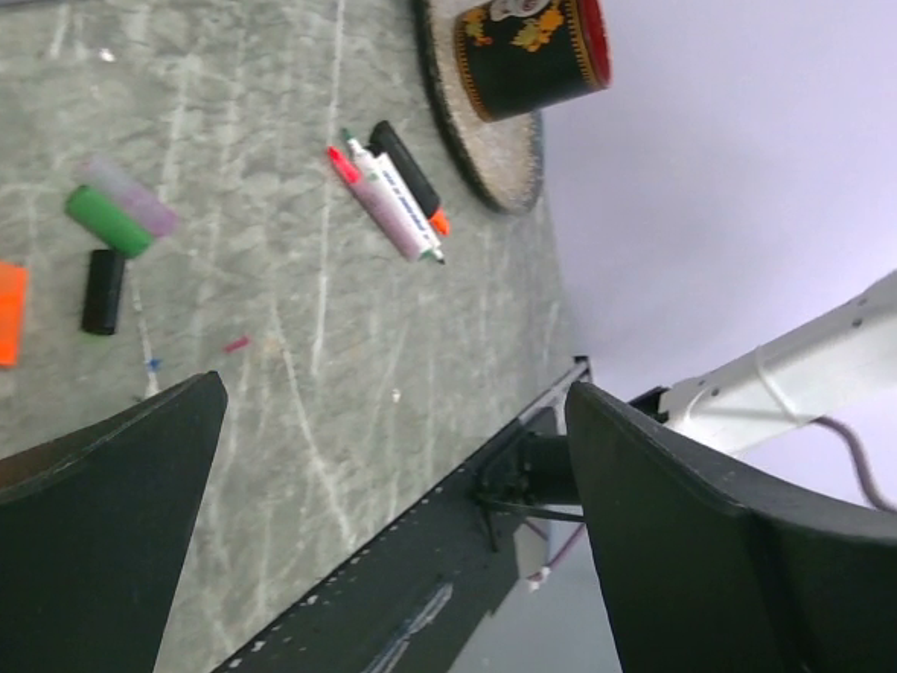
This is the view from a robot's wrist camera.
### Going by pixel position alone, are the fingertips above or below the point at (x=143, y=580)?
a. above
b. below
a

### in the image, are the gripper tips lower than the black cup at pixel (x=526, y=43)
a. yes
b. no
a

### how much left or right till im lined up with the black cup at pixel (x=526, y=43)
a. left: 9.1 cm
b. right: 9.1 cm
b

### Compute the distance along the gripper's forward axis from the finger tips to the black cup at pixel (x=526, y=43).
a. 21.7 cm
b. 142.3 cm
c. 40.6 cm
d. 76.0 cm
c

